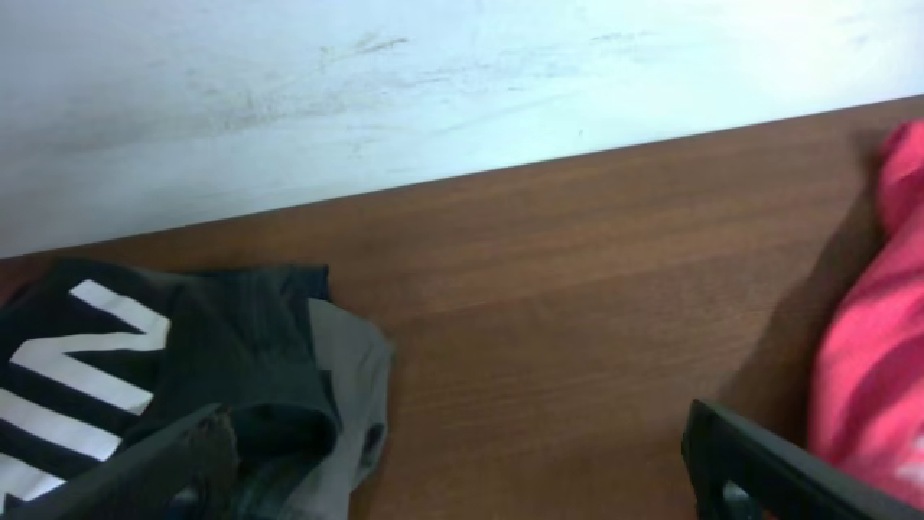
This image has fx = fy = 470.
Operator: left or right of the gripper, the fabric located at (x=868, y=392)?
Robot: The answer is right.
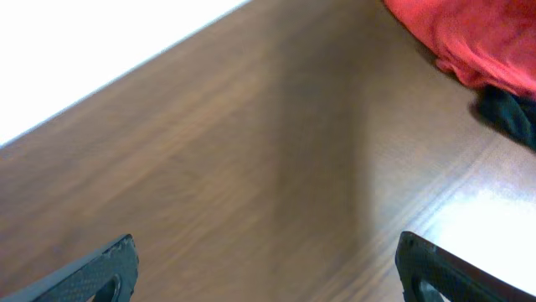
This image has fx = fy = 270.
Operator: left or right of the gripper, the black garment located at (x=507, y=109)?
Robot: The answer is right.
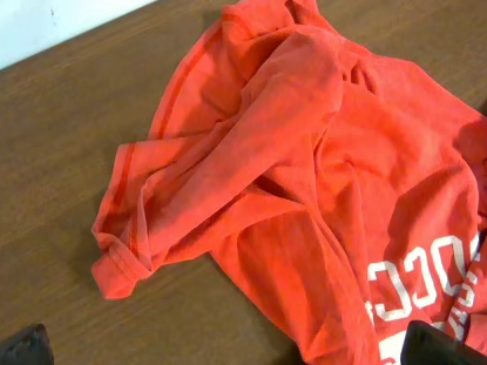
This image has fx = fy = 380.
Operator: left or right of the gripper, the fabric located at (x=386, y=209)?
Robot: The answer is right.
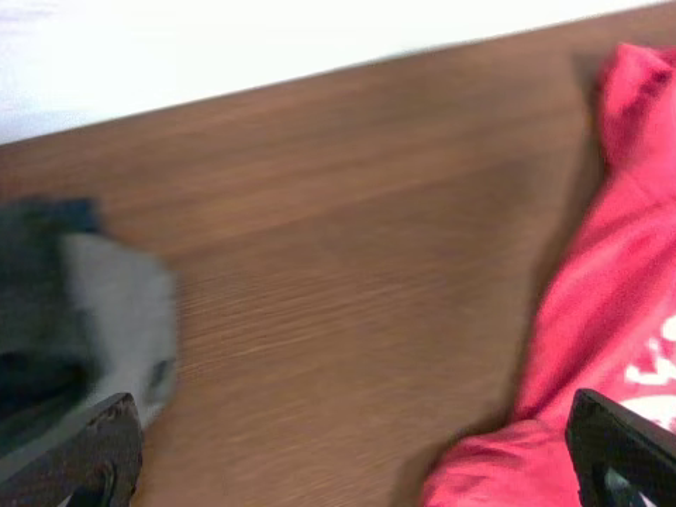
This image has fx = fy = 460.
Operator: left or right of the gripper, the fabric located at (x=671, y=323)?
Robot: The answer is right.
